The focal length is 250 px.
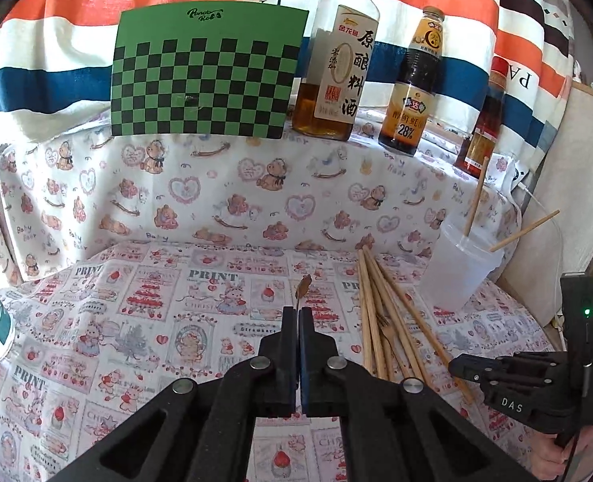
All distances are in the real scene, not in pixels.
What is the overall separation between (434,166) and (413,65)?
151 mm

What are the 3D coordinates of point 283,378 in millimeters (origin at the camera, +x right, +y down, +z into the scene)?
(-4, 46, 73)

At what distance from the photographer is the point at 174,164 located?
0.739 ft

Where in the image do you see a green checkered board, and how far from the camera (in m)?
(206,70), 0.164 m

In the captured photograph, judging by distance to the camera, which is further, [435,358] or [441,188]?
[441,188]

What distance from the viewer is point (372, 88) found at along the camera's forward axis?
0.289 metres

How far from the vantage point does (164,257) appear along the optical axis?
26.2cm

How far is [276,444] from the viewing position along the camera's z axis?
0.126 metres

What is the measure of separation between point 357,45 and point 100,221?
0.362 metres

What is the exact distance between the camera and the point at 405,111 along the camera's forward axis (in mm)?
275

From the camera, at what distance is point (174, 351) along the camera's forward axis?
17.0 cm

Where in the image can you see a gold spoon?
(303, 285)

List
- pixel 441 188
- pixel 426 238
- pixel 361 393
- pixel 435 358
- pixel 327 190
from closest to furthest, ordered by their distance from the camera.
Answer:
pixel 361 393, pixel 435 358, pixel 327 190, pixel 441 188, pixel 426 238

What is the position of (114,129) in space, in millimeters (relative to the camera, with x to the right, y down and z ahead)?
(-176, -110, 173)

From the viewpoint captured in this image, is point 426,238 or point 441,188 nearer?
point 441,188

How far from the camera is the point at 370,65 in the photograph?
0.863ft

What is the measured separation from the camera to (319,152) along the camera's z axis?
253mm

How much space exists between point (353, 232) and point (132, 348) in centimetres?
29.0
